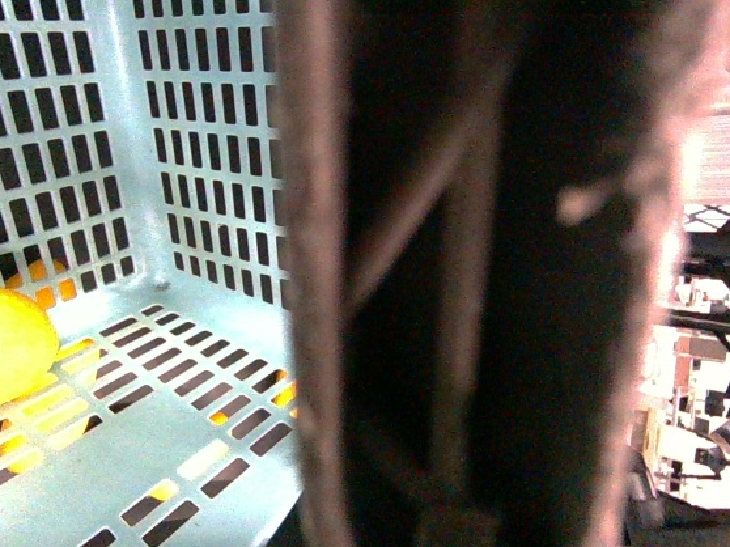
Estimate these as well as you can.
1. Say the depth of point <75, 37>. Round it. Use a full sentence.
Point <75, 37> appears at a camera distance of 11 inches.
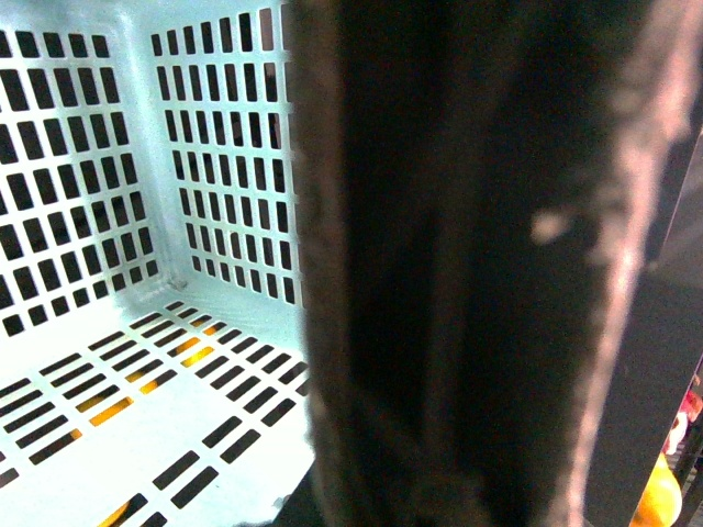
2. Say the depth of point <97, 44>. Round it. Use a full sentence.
Point <97, 44> appears at a camera distance of 11 inches.
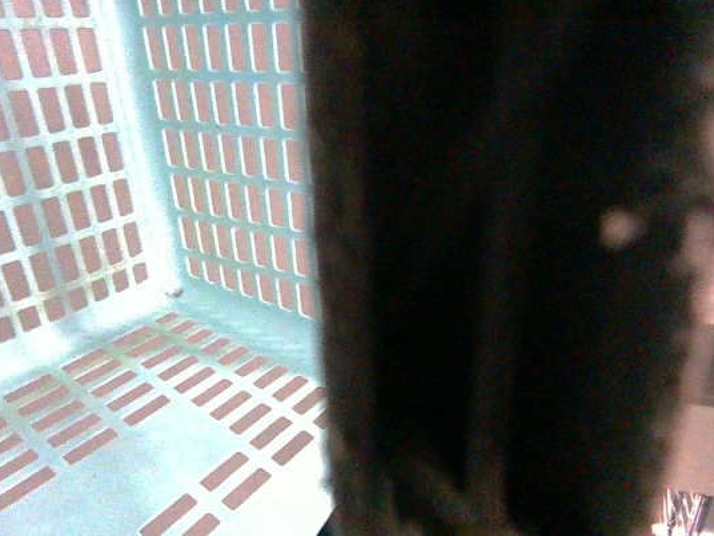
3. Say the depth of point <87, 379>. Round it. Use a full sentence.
Point <87, 379> appears at a camera distance of 11 inches.
